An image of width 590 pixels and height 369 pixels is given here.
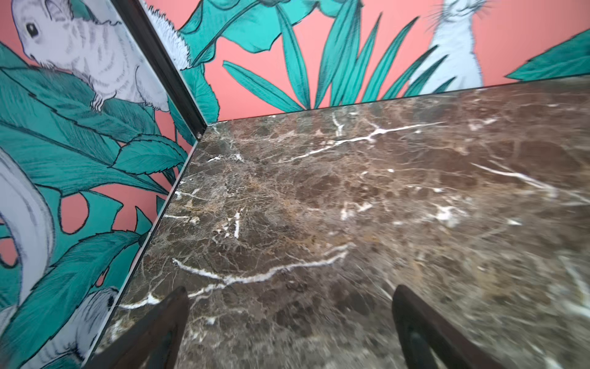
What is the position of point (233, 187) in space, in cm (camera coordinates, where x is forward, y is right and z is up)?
(34.4, -9.2, -1.4)

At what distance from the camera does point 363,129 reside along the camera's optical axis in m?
0.370

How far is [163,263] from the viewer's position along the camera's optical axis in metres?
0.280

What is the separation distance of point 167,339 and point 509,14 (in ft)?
1.883

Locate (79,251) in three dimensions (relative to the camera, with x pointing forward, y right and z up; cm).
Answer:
(27.0, -27.4, -9.1)

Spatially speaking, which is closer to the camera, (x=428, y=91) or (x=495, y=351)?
(x=495, y=351)

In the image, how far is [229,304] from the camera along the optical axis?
23.3 centimetres

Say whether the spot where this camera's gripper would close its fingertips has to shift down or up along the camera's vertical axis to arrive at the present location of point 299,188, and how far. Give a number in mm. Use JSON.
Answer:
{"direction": "up", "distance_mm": 35}

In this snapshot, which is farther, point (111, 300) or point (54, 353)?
point (111, 300)

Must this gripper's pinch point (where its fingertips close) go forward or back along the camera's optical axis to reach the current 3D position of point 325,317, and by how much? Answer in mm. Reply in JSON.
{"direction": "forward", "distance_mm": 114}

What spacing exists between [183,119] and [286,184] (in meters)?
0.322

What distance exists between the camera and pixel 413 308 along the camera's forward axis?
0.267ft

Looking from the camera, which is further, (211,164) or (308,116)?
(308,116)

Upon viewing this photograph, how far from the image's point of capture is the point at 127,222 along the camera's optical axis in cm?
33.7

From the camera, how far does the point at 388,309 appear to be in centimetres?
20.3

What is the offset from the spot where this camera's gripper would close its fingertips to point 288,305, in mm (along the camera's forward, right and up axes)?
(127, 0, -77)

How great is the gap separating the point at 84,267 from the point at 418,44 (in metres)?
0.618

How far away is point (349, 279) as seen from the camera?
0.226 m

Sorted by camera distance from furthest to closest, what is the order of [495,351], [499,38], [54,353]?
[499,38]
[54,353]
[495,351]

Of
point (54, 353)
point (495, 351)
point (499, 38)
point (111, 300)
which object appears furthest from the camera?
point (499, 38)

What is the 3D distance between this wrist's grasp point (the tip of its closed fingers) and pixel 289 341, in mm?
146

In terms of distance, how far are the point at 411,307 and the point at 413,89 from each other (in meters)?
0.460

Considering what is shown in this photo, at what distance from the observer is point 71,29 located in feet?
0.918

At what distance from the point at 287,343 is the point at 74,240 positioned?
291mm

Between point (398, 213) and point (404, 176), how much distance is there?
60mm

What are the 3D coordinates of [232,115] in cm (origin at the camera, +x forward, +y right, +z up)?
(50.3, -13.7, 14.2)

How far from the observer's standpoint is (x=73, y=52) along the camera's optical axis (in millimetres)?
280
